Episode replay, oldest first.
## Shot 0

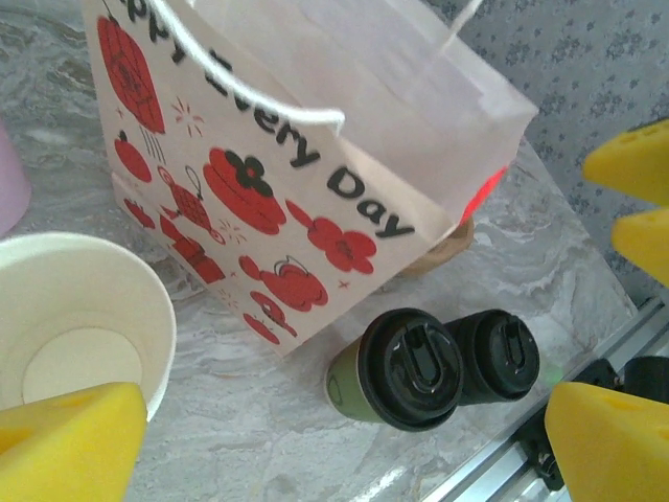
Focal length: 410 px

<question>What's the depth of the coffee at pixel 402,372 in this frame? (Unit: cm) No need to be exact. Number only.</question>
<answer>29</answer>
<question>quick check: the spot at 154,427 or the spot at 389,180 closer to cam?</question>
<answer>spot at 389,180</answer>
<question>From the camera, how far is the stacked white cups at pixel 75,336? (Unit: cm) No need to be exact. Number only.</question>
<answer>24</answer>
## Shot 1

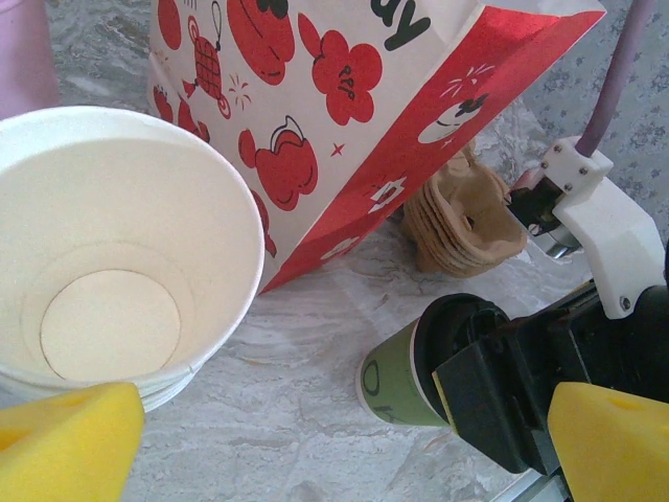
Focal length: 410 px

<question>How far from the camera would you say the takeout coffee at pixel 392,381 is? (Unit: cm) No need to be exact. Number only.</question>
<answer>28</answer>
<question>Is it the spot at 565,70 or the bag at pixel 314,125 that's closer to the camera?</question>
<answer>bag at pixel 314,125</answer>
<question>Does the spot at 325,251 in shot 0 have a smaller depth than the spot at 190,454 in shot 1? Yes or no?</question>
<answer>yes</answer>
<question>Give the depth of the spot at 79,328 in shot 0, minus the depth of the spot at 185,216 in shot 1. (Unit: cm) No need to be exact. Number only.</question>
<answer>7</answer>
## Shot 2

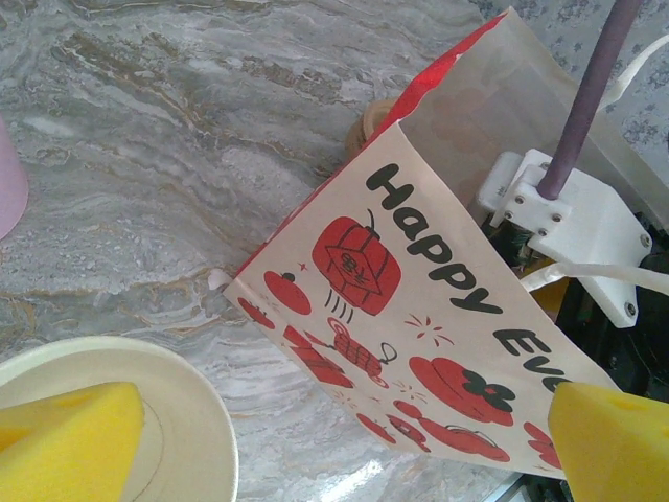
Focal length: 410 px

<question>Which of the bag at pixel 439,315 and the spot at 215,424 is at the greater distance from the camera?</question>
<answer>bag at pixel 439,315</answer>
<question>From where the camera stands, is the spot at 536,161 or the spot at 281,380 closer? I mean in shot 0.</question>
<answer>spot at 281,380</answer>
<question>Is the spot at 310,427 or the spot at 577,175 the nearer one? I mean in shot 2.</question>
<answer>spot at 577,175</answer>
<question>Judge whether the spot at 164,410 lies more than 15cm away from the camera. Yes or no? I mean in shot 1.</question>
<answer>yes</answer>
